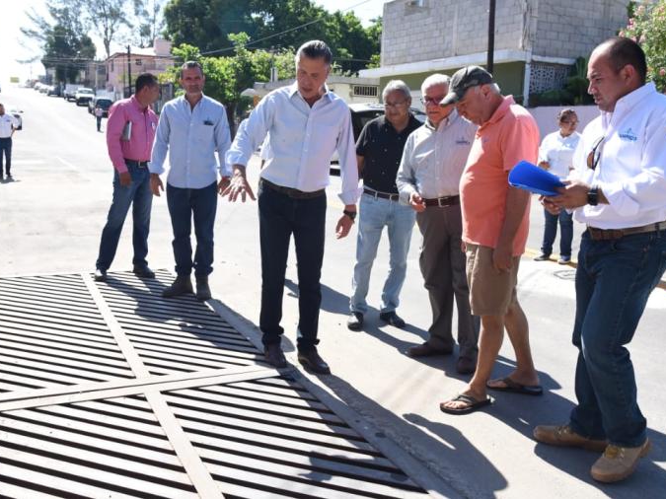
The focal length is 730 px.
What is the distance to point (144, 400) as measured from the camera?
395 centimetres

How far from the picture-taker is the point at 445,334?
4.98m

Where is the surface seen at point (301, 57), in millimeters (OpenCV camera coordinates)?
(-190, -1149, 4341)

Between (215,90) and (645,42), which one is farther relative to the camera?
(215,90)

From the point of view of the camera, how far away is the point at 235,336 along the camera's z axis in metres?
5.26

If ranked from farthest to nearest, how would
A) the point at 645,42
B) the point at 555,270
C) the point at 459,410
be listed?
1. the point at 645,42
2. the point at 555,270
3. the point at 459,410

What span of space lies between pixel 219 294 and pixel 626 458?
161 inches

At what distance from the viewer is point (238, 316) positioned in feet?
19.1

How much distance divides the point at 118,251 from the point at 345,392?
195 inches

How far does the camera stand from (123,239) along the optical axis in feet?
30.7

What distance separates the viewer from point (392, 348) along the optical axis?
519 cm

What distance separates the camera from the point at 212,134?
6277 mm

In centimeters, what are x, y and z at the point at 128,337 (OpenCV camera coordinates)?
(-144, 62, 507)

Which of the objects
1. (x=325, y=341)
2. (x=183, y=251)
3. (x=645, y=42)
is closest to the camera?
(x=325, y=341)

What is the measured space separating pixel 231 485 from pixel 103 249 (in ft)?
13.9

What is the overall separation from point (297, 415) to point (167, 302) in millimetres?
2583

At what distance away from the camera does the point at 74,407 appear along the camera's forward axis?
12.6 feet

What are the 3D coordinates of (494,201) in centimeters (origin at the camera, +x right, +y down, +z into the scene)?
(84, -25, 381)

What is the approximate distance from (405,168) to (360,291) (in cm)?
114

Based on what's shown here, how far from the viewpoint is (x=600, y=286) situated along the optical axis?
315 centimetres

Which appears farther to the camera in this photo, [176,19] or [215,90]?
[176,19]

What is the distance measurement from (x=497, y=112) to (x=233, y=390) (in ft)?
6.99

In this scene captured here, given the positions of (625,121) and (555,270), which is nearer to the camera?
(625,121)
